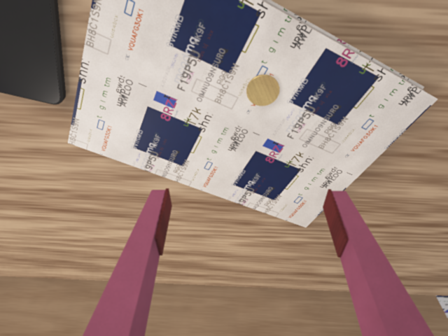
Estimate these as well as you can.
Query: How far forward must the end effector still travel before its fingertips come level with the point at x=60, y=73?
A. 19 centimeters
B. 10 centimeters
Result: B
Query: Are the gripper fingertips closer than 20 centimeters to the coin?
A. Yes
B. No
Result: A
Query: Which is closer to the hand's fingertips, the point at x=132, y=68 or the book?
A. the point at x=132, y=68
B. the book
Result: B
